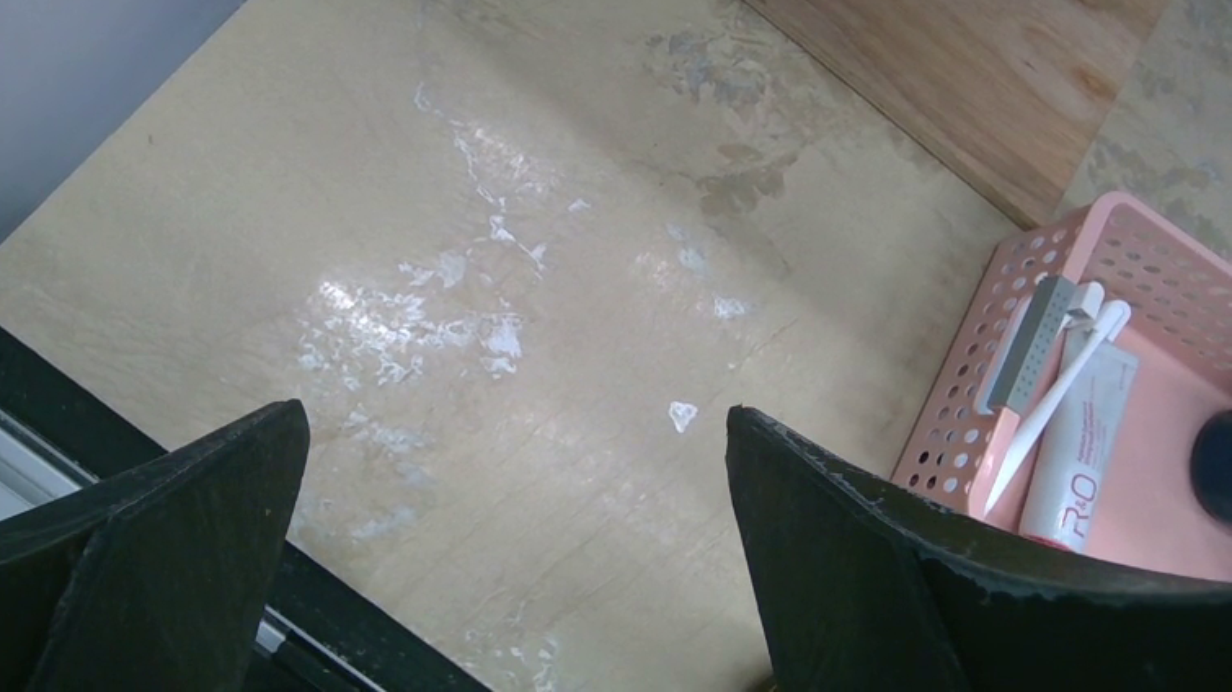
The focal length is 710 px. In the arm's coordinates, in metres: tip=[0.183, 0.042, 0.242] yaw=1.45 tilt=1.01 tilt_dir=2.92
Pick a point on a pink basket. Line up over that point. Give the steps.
Pink basket: pixel (1108, 243)
Going straight down, the gripper lands at: (457, 417)
Gap right in the image ≈ 0.374 m
Gap up in the image ≈ 0.104 m
Image right, in the arm's axes = (cos(yaw), sin(yaw)) = (cos(1.45), sin(1.45)) = (0.121, 0.993)
Image up, in the arm's axes = (-sin(yaw), cos(yaw)) = (-0.993, 0.121)
Move = gap right × image right + gap up × image up = 0.374 × (0.121, 0.993) + 0.104 × (-0.993, 0.121) = (-0.058, 0.384) m
New position = tip + move = (0.183, 0.042) + (-0.058, 0.384) = (0.125, 0.426) m
Distance to move = √((-0.058)² + 0.384²) = 0.388 m
Already lined up (within 0.02 m)? 0.388 ≥ 0.02, so no
